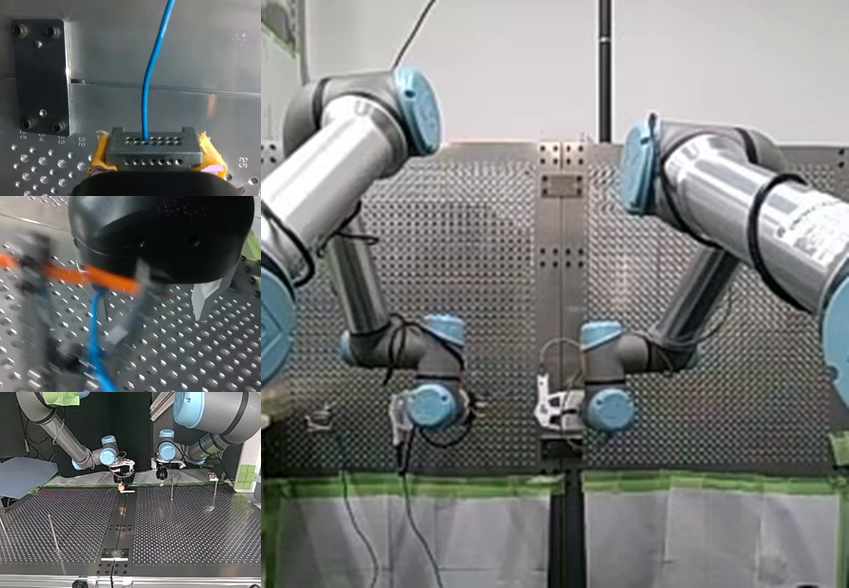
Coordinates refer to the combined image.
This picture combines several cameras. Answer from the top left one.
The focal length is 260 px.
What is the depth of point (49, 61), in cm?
22.0
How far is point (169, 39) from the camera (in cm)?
19.9
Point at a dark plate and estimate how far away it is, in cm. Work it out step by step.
Pixel: (42, 75)
Edges: (37, 19), (45, 133)
Apparent size = √((45 - 37)² + (133 - 19)²) = 114 px
Real size ≈ 9.7 cm
Depth = focal length × real size / apparent size = 260 × 9.7 / 114 = 22.1 cm
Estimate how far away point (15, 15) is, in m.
0.221
